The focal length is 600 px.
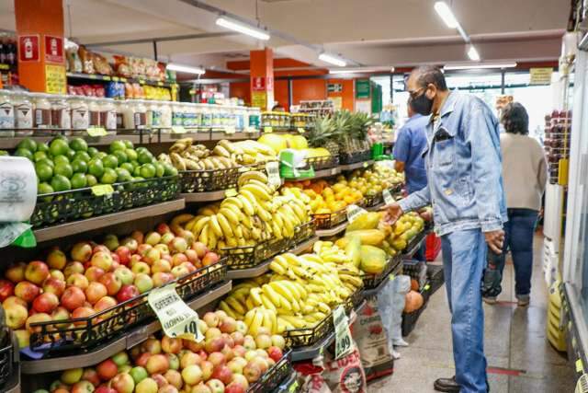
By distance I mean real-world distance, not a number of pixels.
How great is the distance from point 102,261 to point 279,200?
1.54 m

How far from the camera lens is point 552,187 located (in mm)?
6035

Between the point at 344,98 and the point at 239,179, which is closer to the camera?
the point at 239,179

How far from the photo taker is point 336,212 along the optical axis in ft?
15.3

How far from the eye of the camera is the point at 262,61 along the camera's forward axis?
16000mm

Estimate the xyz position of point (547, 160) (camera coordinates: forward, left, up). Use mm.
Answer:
(5926, -2513, 356)

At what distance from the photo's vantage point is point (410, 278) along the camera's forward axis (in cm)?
544

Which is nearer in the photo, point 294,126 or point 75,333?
point 75,333

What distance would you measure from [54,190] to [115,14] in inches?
468

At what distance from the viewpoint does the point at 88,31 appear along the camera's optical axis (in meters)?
15.1

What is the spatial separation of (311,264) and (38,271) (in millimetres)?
1826

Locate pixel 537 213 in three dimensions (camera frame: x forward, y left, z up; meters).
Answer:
(5.75, -2.35, -0.16)

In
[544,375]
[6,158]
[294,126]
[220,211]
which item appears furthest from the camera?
[294,126]

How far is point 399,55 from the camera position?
1844cm

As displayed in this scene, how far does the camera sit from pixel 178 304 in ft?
8.16

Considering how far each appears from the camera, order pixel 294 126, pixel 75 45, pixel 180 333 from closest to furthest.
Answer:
pixel 180 333 < pixel 294 126 < pixel 75 45

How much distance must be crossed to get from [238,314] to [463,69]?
15.9 metres

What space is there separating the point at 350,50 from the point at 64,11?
8.58 meters

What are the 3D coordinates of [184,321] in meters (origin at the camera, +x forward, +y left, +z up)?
(2.43, 0.45, -0.51)

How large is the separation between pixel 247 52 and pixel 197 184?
16921 mm

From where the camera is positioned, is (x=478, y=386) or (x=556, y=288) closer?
(x=478, y=386)

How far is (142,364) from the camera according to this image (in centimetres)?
242

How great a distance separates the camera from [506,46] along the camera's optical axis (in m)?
17.2
